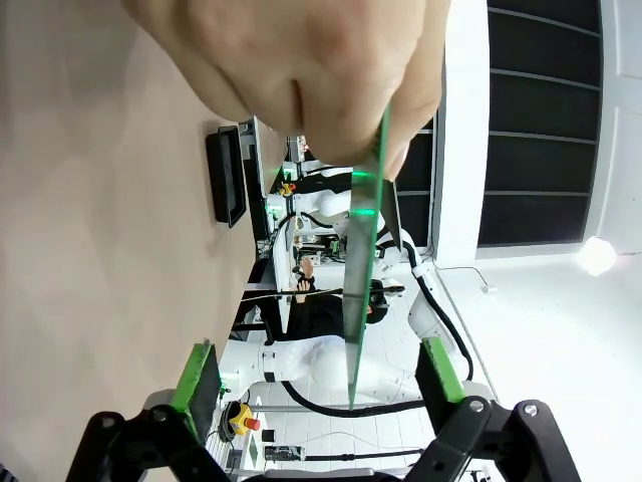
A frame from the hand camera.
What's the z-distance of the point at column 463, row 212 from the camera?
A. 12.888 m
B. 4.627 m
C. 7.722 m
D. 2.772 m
B.
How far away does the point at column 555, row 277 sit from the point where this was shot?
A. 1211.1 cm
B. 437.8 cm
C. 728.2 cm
B.
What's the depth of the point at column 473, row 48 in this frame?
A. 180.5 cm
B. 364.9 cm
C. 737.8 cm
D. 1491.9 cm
B.
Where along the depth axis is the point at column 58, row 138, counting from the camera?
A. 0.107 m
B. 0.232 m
B.
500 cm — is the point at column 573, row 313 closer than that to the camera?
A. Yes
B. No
A.
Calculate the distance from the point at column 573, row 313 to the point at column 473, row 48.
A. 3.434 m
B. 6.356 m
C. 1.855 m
A.
